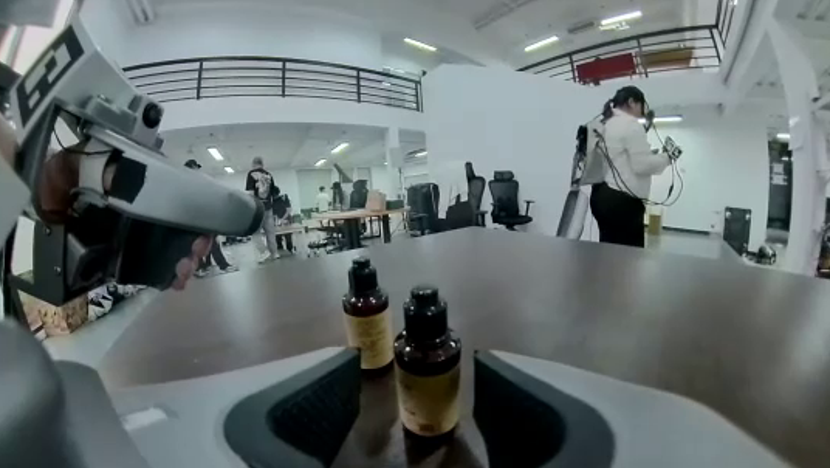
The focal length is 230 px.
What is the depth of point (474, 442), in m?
0.091
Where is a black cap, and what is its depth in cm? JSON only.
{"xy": [363, 281], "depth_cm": 14.0}
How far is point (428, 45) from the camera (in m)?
5.047
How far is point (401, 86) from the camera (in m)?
4.643
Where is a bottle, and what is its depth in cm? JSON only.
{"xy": [425, 349], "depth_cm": 9.3}
